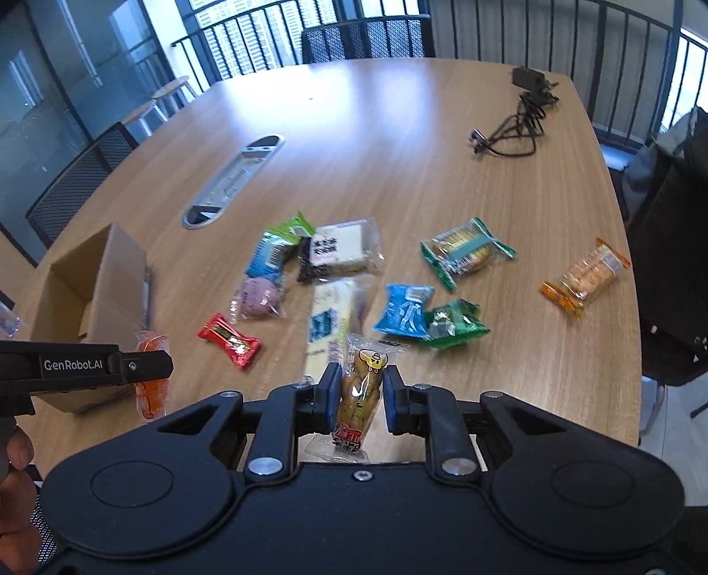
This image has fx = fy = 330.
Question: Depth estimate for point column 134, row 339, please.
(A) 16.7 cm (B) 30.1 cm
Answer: (B) 30.1 cm

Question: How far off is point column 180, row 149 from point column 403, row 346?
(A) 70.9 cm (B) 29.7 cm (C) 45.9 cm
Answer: (A) 70.9 cm

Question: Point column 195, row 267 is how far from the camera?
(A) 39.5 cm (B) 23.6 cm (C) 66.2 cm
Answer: (A) 39.5 cm

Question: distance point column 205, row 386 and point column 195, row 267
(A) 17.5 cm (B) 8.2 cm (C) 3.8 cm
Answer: (A) 17.5 cm

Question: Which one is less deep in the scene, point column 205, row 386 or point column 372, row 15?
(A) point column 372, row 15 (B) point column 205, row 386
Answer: (B) point column 205, row 386

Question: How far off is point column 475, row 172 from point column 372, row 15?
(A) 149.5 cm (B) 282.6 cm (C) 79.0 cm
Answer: (A) 149.5 cm

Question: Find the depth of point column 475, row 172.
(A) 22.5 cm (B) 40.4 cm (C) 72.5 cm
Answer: (B) 40.4 cm

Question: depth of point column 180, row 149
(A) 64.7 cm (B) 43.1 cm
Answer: (A) 64.7 cm

